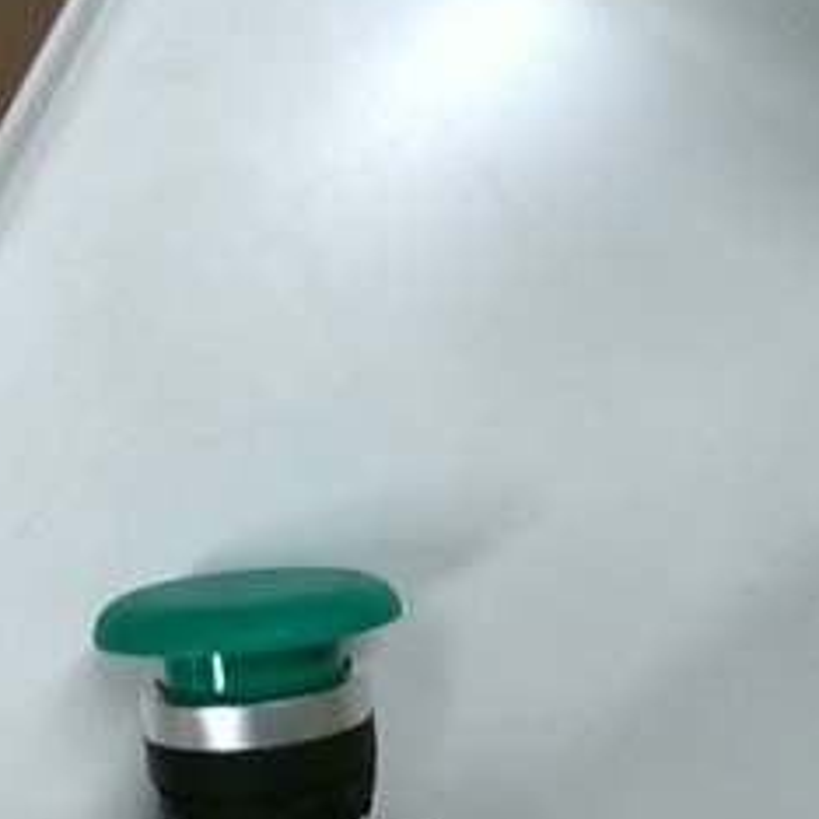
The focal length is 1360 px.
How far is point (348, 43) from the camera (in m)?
0.185
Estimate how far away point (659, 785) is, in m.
0.196
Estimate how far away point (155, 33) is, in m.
0.184
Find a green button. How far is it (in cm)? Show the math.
Pixel: (257, 635)
Edges: (103, 647), (382, 626)
Apparent size = √((382 − 103)² + (647 − 626)²) = 280 px
Physical size ≈ 3.4 cm
Depth = focal length × physical size / apparent size = 1360 × 3.4 / 280 = 16.5 cm
